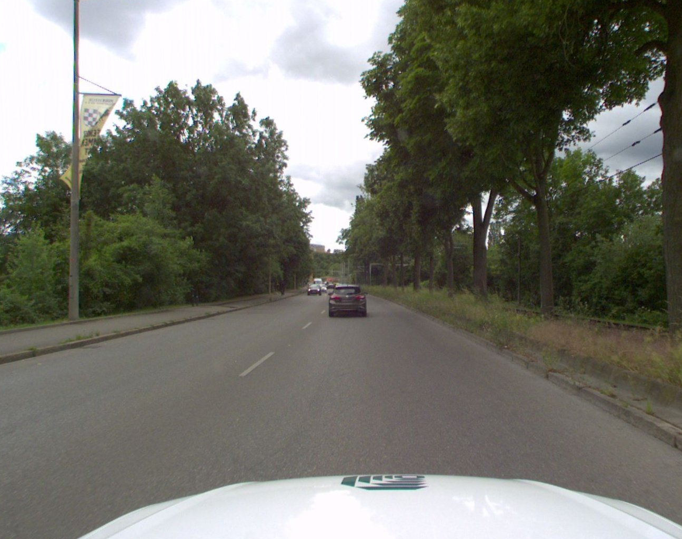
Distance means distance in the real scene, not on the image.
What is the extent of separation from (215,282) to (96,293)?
1458 cm

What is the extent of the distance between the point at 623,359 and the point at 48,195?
43.1 metres

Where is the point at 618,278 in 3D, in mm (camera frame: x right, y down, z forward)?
(19057, 586, 33657)

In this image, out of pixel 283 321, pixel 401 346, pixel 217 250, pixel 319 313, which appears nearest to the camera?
pixel 401 346

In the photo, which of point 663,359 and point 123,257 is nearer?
point 663,359

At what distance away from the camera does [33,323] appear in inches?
645

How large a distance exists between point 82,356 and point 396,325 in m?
10.4

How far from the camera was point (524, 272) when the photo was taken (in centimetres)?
5308

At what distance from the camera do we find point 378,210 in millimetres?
26620

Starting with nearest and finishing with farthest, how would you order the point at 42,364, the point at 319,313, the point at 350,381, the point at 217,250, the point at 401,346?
the point at 350,381 → the point at 42,364 → the point at 401,346 → the point at 319,313 → the point at 217,250

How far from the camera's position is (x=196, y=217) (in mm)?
40832

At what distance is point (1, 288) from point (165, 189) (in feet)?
62.1

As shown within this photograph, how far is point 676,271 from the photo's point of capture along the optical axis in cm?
857

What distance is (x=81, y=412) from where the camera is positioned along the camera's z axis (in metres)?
6.31

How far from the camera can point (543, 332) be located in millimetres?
9571

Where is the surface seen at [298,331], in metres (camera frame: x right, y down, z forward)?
(-1.30, 1.97, 16.31)

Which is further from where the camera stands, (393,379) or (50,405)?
(393,379)

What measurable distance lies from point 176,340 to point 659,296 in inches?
1257

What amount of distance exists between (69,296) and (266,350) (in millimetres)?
12371

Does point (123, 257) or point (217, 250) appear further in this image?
point (217, 250)

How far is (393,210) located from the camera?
79.1 ft

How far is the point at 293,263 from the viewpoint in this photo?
7936 centimetres

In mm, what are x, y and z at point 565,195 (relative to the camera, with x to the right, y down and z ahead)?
(20215, -6525, 44360)
